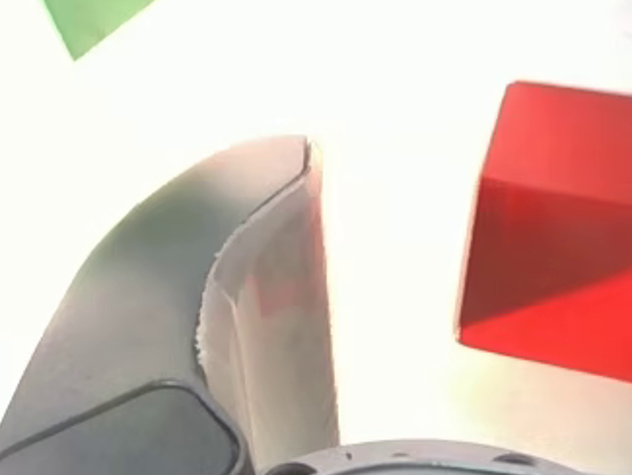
How far does the camera sit from the red cube at (596, 234) in centimetres? No need to be exact. Reply in plain English. From where the picture was taken, the red cube at (596, 234) is about 12 centimeters away.
What's farther from the viewpoint: pixel (549, 96) or pixel (419, 125)? Reply in plain English. Measured from the camera, the farther of pixel (549, 96) and pixel (419, 125) is pixel (419, 125).
Depth reading at pixel (454, 296) in centimetres? No need to be exact. Reply in plain English. The range from the camera to pixel (454, 296) is 20 centimeters.
Depth comparison between pixel (210, 456) and pixel (566, 92): which is farther? Reply in plain English. Between pixel (566, 92) and pixel (210, 456), the one that lies farther from the camera is pixel (566, 92).
